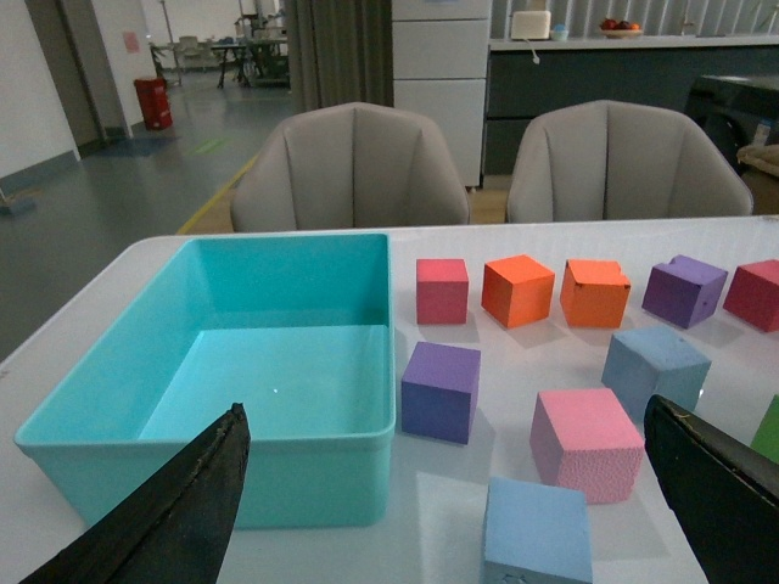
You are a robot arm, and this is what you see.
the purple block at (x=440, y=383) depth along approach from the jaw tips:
228 millimeters
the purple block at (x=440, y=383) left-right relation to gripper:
right
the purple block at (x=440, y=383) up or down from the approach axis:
down
